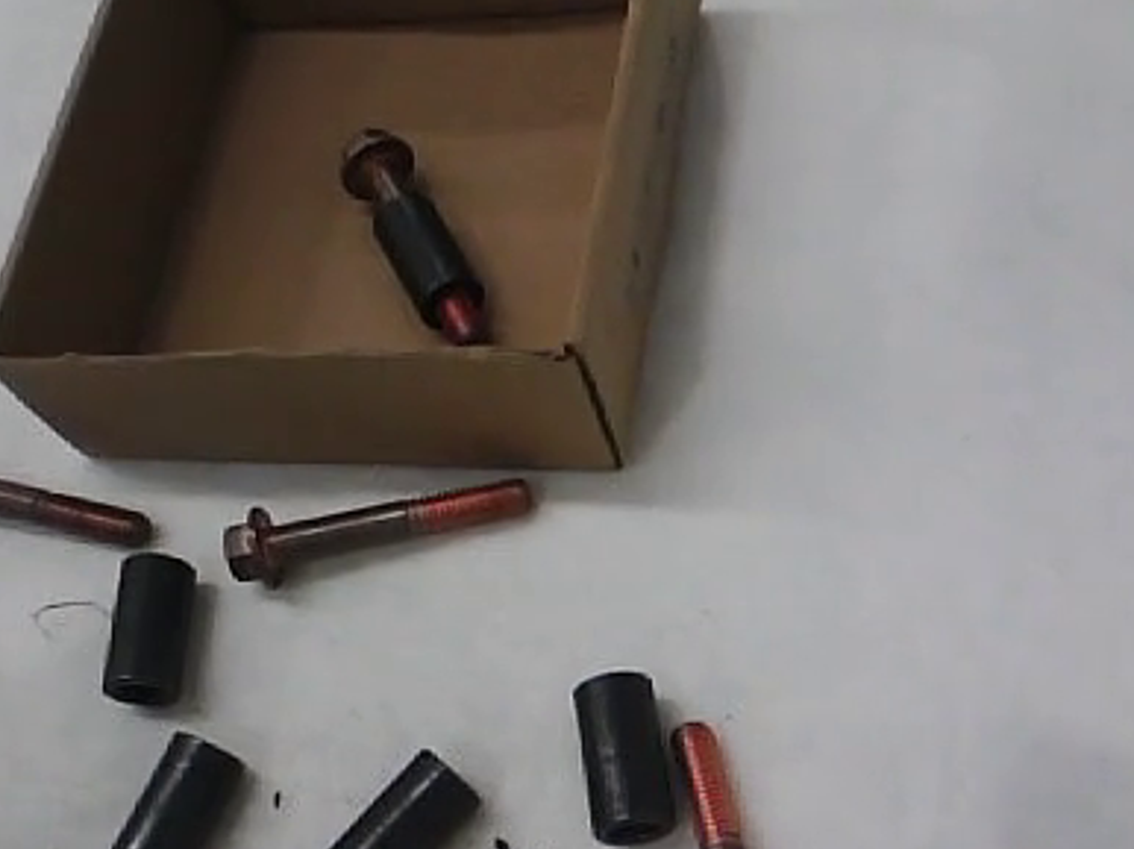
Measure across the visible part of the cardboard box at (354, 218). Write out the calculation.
True size ≈ 15.7 cm
Endpoints: (24, 218), (665, 218)
Size in pixels = 665 - 24 = 641 px
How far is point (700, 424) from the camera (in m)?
0.348
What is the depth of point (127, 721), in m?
0.348
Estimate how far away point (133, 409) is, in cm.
35.7
